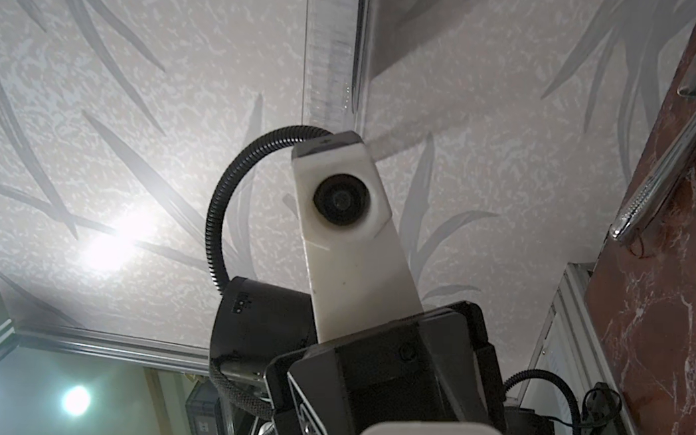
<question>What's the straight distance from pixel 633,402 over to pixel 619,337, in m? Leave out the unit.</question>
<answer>0.073</answer>
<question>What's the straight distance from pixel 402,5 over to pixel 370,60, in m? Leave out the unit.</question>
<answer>0.070</answer>
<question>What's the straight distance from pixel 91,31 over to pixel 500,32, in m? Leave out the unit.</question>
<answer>0.499</answer>
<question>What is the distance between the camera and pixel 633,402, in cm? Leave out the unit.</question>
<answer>39.0</answer>
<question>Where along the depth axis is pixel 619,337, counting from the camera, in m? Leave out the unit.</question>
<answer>0.442</answer>
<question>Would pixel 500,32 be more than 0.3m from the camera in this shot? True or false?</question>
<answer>True</answer>
